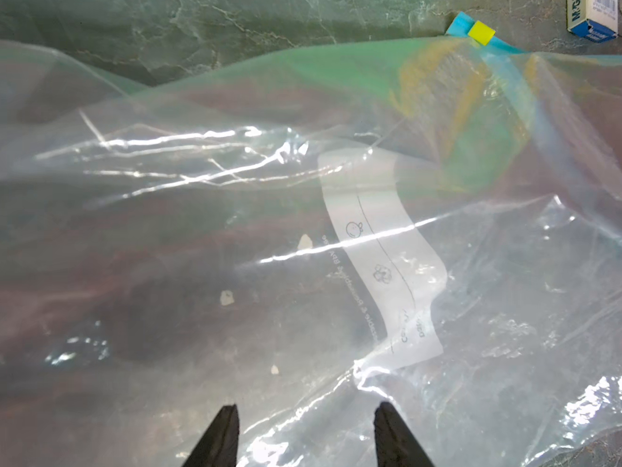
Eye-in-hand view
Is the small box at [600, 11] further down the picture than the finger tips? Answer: no
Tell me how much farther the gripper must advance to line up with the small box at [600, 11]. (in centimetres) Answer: 25.5
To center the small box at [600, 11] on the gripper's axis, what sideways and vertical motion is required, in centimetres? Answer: right: 24.7, up: 12.7
